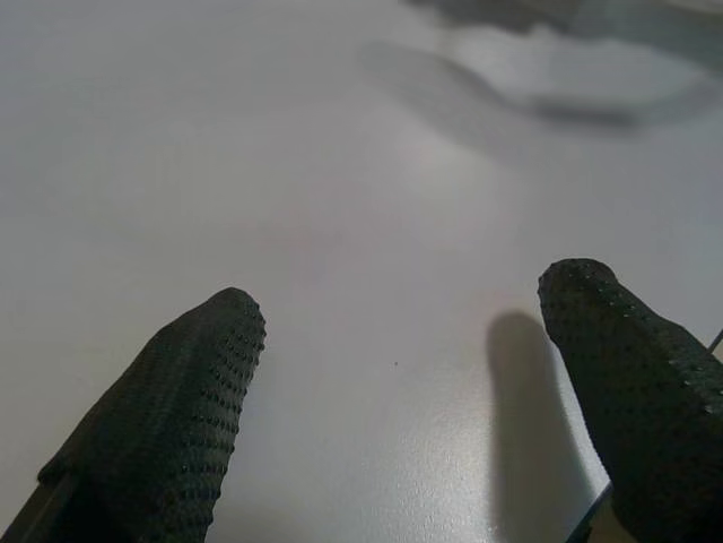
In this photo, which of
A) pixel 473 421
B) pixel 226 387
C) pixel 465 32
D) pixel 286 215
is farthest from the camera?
pixel 465 32

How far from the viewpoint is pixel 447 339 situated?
0.110m

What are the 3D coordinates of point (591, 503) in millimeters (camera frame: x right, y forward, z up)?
(45, 90, -47)

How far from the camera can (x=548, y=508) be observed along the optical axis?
0.090 metres

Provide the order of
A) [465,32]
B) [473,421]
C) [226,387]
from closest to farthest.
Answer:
[226,387] → [473,421] → [465,32]

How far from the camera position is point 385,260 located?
0.400ft

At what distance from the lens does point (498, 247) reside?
125mm

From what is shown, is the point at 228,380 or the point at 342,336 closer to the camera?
the point at 228,380

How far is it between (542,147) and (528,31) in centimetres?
7.1

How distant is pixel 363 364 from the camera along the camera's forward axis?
0.346 ft

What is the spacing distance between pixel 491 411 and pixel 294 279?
2.25 inches

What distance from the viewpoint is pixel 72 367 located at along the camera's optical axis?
0.104m

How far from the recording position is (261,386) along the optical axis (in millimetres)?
102

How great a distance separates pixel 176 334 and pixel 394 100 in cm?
12.1

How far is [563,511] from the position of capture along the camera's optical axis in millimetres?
90

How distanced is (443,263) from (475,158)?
1.73 inches

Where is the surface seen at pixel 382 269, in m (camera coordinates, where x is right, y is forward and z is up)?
(0.004, 0.120, 0.000)

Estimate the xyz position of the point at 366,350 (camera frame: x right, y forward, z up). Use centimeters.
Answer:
(0.0, 10.7, -1.9)

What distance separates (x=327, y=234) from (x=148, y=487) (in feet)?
0.269

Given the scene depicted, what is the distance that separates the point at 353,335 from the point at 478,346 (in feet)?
0.099

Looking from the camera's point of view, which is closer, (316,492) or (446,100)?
(316,492)

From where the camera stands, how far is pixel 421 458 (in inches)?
3.73

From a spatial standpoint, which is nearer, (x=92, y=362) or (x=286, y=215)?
(x=92, y=362)
